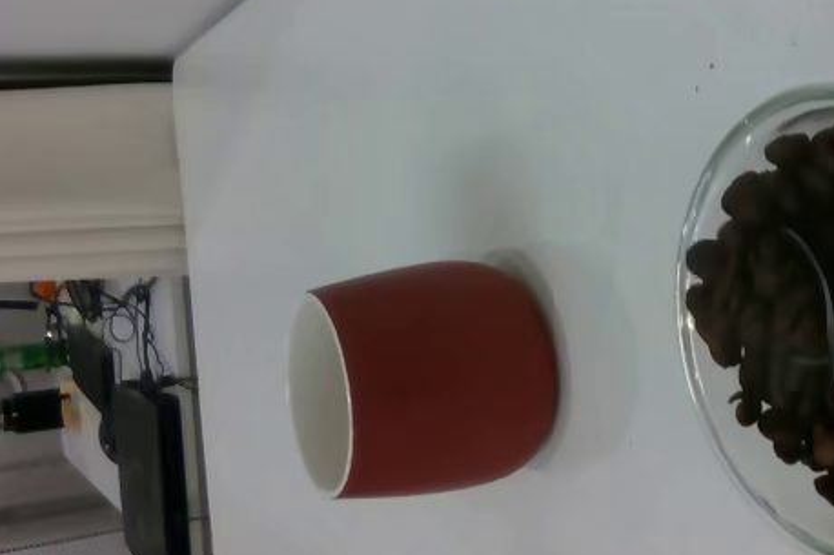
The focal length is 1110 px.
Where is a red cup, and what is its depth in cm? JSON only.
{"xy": [419, 364], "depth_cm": 40.2}
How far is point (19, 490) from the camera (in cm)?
308.9
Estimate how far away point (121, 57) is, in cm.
94.4
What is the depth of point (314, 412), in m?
0.447
